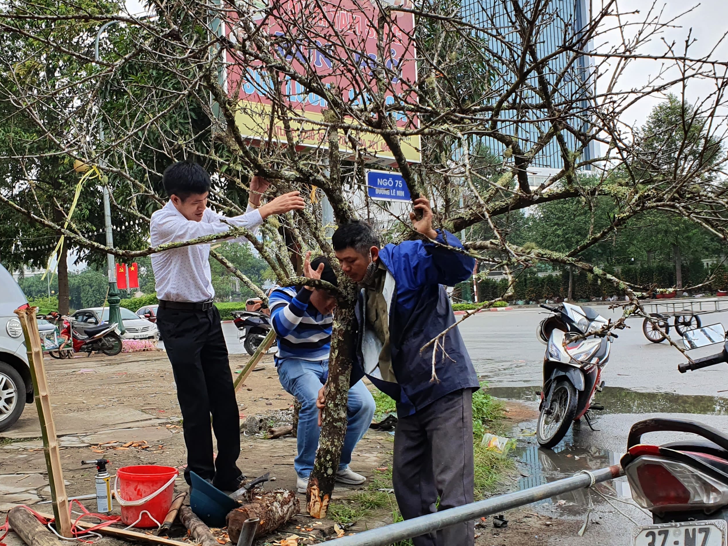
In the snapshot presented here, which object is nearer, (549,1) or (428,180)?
(549,1)

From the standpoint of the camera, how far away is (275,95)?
3513 mm

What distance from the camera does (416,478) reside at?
3207 mm

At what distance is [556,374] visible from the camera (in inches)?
232

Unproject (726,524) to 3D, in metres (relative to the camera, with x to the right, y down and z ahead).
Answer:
(0.94, 0.65, 1.86)

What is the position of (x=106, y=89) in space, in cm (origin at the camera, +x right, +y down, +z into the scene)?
(-223, -159, 641)

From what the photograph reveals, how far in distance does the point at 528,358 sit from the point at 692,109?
8.95 m

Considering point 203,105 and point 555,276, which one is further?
point 555,276

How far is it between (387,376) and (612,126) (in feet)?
4.70

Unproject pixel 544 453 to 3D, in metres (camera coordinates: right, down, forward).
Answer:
(1.43, 1.43, 5.73)

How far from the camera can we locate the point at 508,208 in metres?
3.44

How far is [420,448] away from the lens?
3.18 metres

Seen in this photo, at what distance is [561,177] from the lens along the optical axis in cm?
329

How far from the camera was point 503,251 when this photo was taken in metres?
3.20

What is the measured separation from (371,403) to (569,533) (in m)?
1.35

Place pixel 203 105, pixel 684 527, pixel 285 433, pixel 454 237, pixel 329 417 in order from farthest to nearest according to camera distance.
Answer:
pixel 285 433
pixel 203 105
pixel 329 417
pixel 454 237
pixel 684 527

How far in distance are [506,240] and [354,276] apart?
0.97 metres

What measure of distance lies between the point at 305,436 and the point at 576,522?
5.40 feet

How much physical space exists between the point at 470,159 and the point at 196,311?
1891 mm

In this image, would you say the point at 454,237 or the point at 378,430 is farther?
the point at 378,430

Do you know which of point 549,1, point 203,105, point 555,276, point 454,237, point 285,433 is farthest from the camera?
point 555,276

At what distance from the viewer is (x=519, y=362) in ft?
38.1

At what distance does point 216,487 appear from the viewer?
400cm
